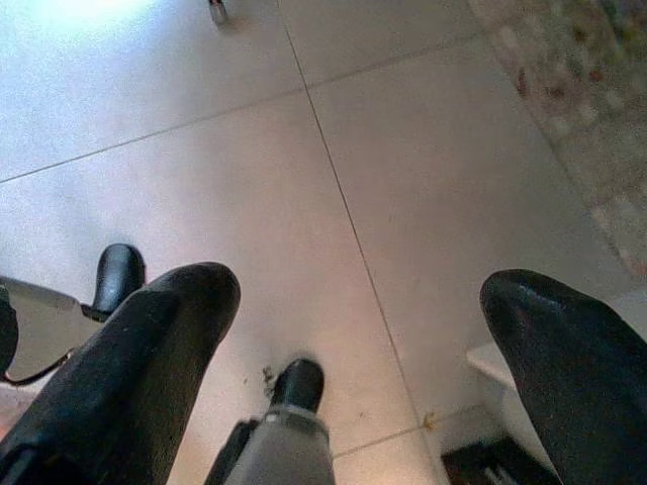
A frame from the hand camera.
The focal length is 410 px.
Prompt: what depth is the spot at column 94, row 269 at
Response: 64.3cm.

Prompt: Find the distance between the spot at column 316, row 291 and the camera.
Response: 63.1cm.

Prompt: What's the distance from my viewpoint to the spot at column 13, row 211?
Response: 65.1cm.

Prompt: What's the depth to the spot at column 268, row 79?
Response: 67.0cm.

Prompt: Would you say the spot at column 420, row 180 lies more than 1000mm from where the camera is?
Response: Nope.

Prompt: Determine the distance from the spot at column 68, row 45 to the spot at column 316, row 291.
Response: 57.6cm.

